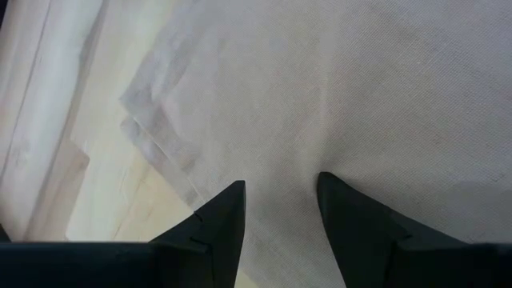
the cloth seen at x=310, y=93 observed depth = 10.6 centimeters.
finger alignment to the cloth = 1.1 centimeters right, then 4.0 centimeters up.
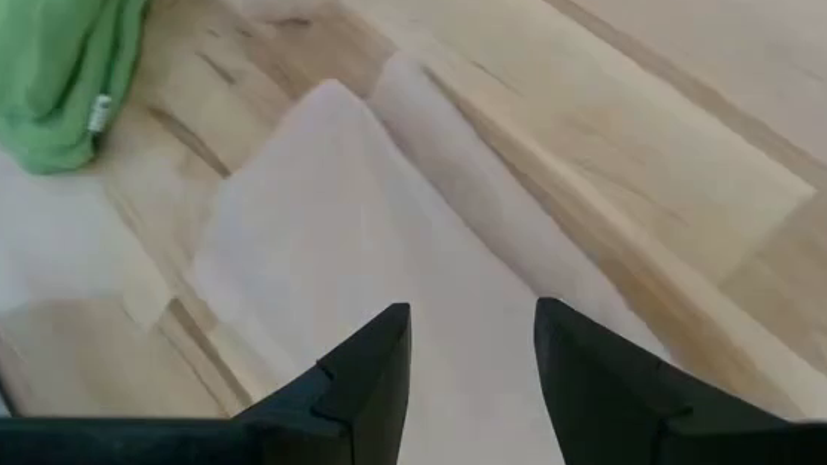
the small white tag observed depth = 26.7 centimeters.
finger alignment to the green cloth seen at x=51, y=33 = 21.5 centimeters left, then 7.2 centimeters up.
